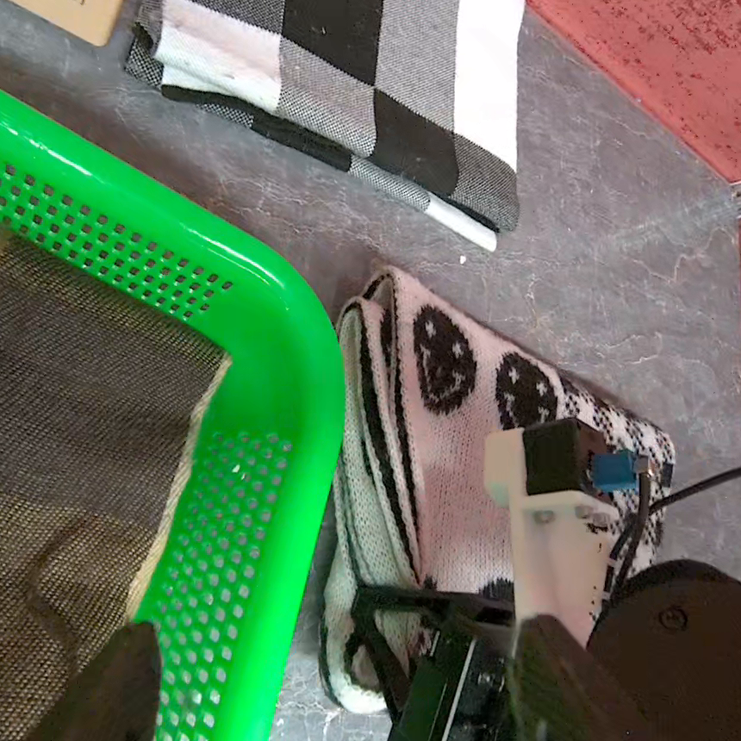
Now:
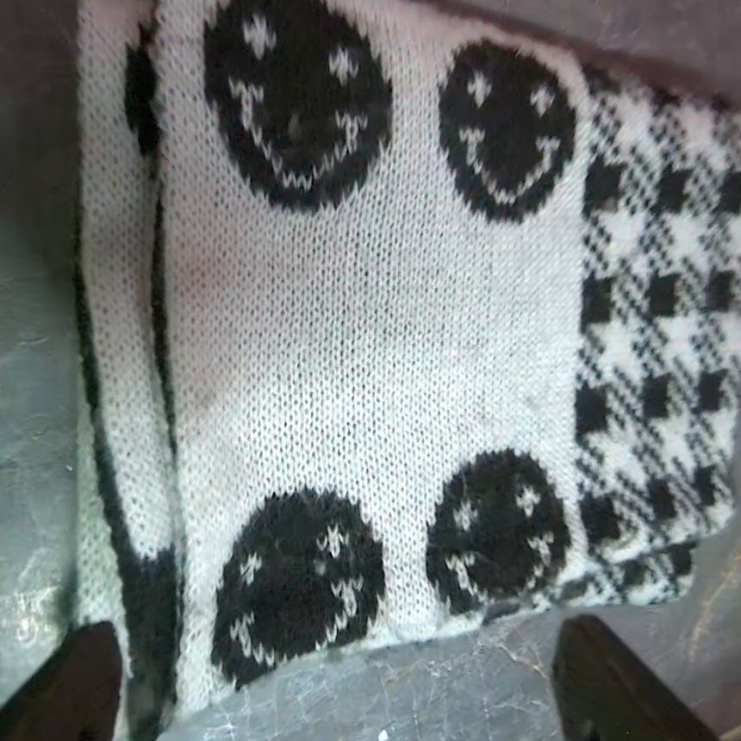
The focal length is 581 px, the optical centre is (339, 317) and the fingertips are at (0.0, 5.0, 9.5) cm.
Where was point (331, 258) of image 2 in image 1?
[444, 439]
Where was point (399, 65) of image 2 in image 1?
[480, 355]
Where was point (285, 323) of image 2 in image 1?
[423, 466]
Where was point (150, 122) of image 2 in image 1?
[385, 356]
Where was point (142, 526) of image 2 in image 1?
[370, 562]
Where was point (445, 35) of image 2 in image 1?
[499, 347]
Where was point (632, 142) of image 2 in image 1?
[585, 422]
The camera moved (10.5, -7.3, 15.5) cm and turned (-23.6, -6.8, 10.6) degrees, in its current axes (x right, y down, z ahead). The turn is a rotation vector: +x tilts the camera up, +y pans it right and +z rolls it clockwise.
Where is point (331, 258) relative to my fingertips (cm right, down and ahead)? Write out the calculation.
Same point in image 1: (444, 439)
Lens distortion: small
With the camera's turn undone = (444, 439) rotated by (23.6, 6.8, -10.6) degrees = (517, 168)
Parallax in x = 517 − 331 = 186 px
Pixels from centre = 517 − 339 = 178 px
Depth = (focal length × move right − pixels from centre × move ahead) ÷ parallax = (581 × 10.5 − 178 × 15.5) ÷ 186 = (6100.5 − 2759) ÷ 186 = 3341.5 ÷ 186 = 18.0 cm
Right of the camera = (x − centre x) × depth ÷ focal length = (331 − 339) × 18.0 ÷ 581 = -0.2 cm
Down from the camera = (y − centre y) × depth ÷ focal length = (258 − 317) × 18.0 ÷ 581 = -1.8 cm
Offset = (right, down, depth) − fingertips = (-0.2, -1.8, 18.0) − (0.0, 5.0, 9.5) = (-0.2, -6.8, 8.5) cm
Is that point where the fingertips would close? no
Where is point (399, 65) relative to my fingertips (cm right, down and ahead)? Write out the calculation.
Same point in image 1: (480, 355)
Lens distortion: small
With the camera's turn undone = (480, 355) rotated by (23.6, 6.8, -10.6) degrees = (551, 67)
Parallax in x = 551 − 399 = 152 px
Pixels from centre = 551 − 339 = 212 px
Depth = (focal length × move right − pixels from centre × move ahead) ÷ parallax = (581 × 10.5 − 212 × 15.5) ÷ 152 = (6100.5 − 3286) ÷ 152 = 2814.5 ÷ 152 = 18.5 cm
Right of the camera ≈ 1.9 cm
Down from the camera ≈ -7.5 cm
Offset = (right, down, depth) − fingertips = (1.9, -7.5, 18.5) − (0.0, 5.0, 9.5) = (1.9, -12.5, 9.0) cm
Is that point where the fingertips would close? no
